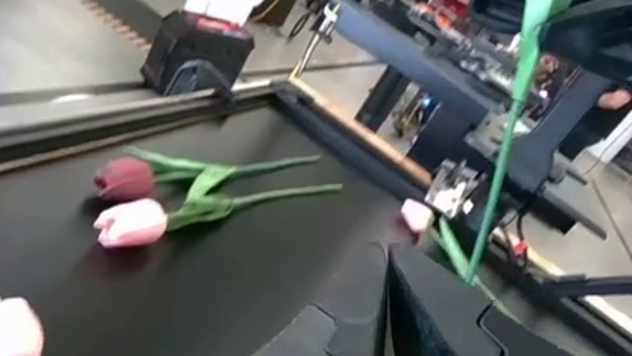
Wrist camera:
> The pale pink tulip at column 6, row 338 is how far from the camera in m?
Around 0.235 m.
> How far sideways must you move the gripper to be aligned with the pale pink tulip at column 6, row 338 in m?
My estimate is 0.173 m to the left.
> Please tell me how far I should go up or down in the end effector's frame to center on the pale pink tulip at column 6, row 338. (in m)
0.098 m down.
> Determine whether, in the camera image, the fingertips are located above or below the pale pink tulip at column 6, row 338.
The fingertips appear above the pale pink tulip at column 6, row 338 in the camera image.
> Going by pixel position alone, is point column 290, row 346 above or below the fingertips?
In the image, point column 290, row 346 is below the fingertips.
